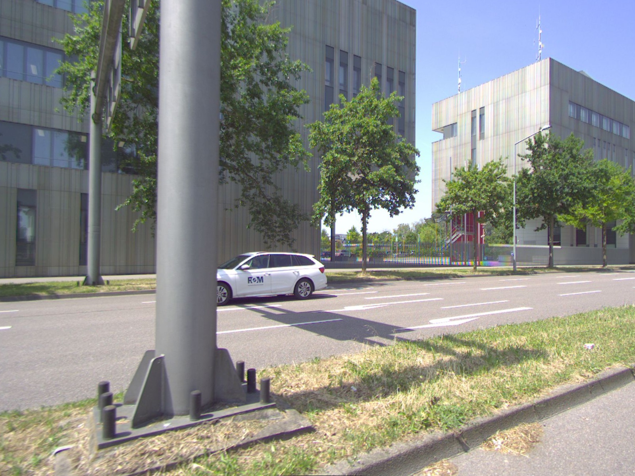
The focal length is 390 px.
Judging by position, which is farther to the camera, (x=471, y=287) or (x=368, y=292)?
(x=471, y=287)

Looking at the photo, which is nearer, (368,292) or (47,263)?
(368,292)

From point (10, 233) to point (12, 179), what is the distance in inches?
99.3

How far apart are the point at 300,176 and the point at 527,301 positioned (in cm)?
1960

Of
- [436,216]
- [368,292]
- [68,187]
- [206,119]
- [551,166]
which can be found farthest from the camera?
[436,216]

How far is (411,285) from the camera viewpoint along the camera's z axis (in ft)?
52.4

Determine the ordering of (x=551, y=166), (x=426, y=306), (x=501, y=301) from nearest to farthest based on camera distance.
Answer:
(x=426, y=306), (x=501, y=301), (x=551, y=166)

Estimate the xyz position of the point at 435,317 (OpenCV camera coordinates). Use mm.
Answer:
(2390, 1551, 7819)

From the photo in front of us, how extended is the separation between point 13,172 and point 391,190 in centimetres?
1987

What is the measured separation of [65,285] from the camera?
14.4 meters

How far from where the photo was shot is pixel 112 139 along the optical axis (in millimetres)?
21608

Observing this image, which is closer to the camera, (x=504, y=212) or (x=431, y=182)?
(x=504, y=212)

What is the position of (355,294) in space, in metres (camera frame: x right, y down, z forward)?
(1.24, 1.74, 12.40)

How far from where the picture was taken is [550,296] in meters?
11.3

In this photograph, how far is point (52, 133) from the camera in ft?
66.8

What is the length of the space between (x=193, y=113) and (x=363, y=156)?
19.1 metres

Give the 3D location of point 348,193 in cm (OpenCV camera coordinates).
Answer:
(188, -257, 2347)

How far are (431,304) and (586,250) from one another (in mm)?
51568

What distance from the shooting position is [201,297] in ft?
39.6

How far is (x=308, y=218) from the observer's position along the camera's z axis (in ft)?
76.3

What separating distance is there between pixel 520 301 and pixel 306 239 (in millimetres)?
18732

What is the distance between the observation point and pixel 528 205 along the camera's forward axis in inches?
1210

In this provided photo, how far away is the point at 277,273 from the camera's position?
1165 cm
